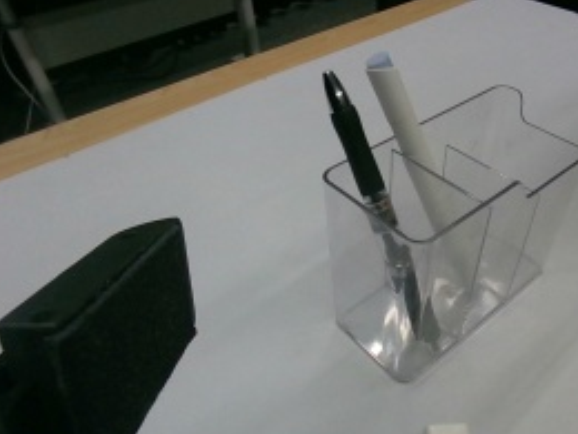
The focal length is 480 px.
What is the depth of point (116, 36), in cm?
153.6
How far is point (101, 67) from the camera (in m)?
1.883
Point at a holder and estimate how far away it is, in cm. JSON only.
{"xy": [427, 272], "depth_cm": 18.9}
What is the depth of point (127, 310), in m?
0.073
